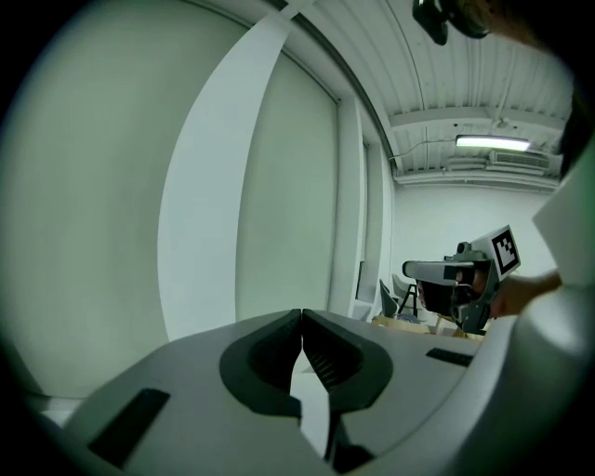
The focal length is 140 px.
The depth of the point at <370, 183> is 170.7 centimetres.
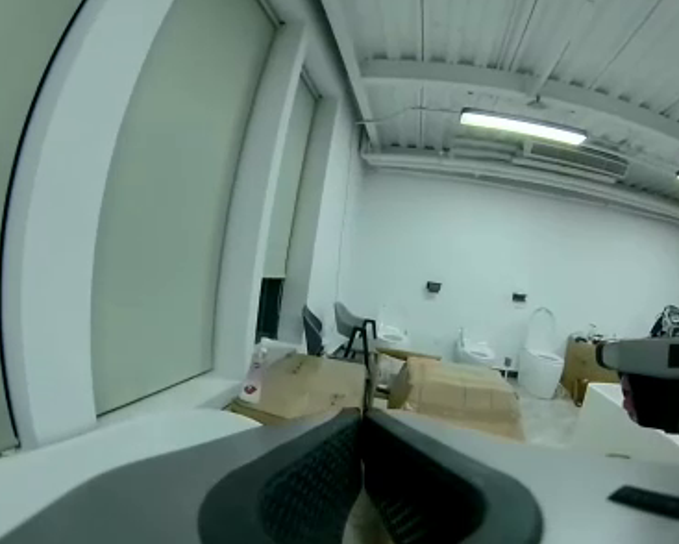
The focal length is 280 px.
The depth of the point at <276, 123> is 145.4 centimetres.
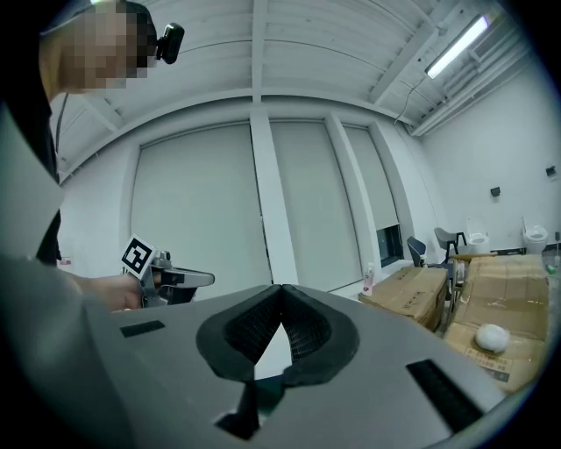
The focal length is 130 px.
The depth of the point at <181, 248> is 114.5 centimetres.
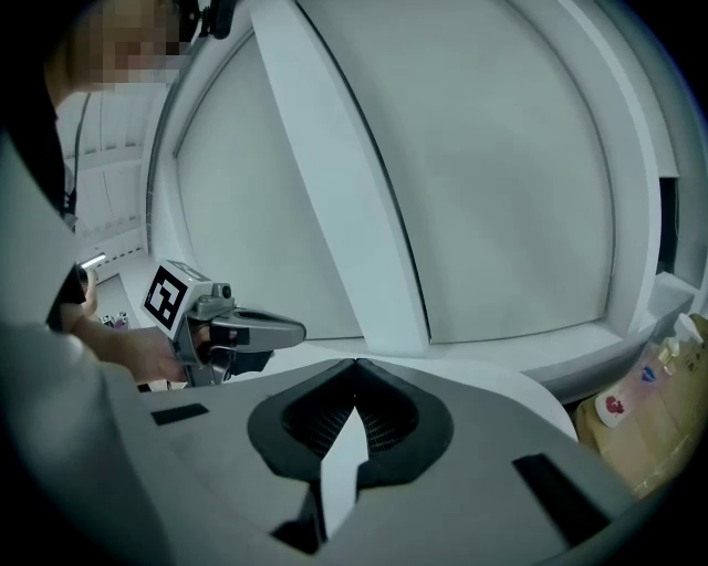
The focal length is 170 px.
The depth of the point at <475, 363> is 44.5 centimetres.
